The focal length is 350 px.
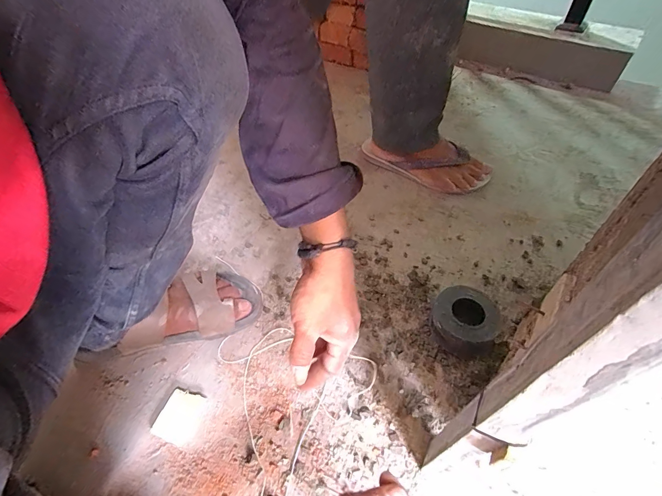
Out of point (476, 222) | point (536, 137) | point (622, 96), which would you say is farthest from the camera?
point (622, 96)

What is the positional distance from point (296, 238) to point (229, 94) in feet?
1.22

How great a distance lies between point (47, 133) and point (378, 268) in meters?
0.44

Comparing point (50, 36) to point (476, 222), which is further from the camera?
point (476, 222)

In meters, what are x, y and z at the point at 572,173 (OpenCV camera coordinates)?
(0.477, -0.148, 0.692)

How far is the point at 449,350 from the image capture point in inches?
18.25

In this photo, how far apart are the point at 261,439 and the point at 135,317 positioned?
20.2cm

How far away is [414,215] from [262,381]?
37.7 cm

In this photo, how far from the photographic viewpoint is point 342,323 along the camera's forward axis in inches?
12.17

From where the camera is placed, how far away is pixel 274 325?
19.78 inches

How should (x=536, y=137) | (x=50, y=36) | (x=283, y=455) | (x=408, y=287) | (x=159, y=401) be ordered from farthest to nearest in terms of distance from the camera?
(x=536, y=137) → (x=408, y=287) → (x=159, y=401) → (x=283, y=455) → (x=50, y=36)

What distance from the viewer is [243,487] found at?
1.251ft

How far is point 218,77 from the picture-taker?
9.07 inches

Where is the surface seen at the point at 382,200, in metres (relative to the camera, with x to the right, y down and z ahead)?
(0.096, -0.090, 0.660)

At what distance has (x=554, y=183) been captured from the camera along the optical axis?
2.218ft

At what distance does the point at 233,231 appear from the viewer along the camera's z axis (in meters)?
0.63

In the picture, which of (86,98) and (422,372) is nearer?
(86,98)

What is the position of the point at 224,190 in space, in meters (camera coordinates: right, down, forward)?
(-0.209, -0.112, 0.688)

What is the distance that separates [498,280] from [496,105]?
52.1 centimetres

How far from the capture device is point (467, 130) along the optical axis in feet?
2.55

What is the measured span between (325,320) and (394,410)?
0.650 feet

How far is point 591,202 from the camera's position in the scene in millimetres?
632

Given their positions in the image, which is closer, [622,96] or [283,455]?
[283,455]
